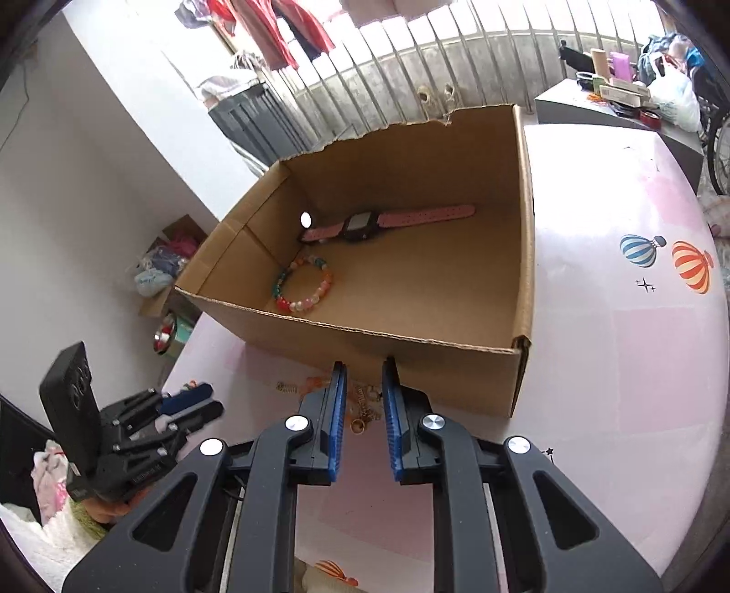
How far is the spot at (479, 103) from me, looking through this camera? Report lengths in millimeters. 1383 mm
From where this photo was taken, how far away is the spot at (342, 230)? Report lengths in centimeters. 33.7 cm
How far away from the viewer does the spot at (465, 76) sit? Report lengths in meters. 1.253 m
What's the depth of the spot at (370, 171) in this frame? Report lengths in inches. 11.9 in
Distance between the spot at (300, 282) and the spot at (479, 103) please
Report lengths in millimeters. 1858 mm
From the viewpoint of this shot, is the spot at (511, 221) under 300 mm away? yes
